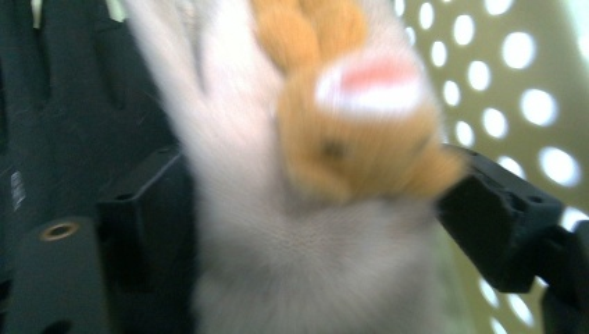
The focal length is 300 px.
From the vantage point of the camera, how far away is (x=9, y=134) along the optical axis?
0.118 m

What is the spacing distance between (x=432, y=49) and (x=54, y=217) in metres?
0.149

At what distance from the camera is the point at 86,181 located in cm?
10.8

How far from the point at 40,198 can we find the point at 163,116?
0.053m

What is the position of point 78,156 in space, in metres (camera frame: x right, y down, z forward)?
(-0.079, -0.004, 0.110)

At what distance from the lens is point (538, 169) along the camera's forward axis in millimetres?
72

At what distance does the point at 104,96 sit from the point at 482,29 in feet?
0.426

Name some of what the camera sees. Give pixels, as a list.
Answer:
- orange-and-white plush toy (327, 174)

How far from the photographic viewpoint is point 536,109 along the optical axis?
7.6 centimetres

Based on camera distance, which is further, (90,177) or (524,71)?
(90,177)

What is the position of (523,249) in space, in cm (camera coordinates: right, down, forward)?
(5.2, 1.9, 6.7)

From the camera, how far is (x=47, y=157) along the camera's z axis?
0.111 metres

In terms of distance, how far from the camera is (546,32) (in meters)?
0.070

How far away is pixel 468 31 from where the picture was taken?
3.60 inches

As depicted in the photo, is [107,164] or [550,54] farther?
[107,164]

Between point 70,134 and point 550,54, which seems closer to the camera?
point 550,54

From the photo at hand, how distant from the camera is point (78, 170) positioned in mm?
109

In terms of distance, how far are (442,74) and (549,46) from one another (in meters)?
0.039
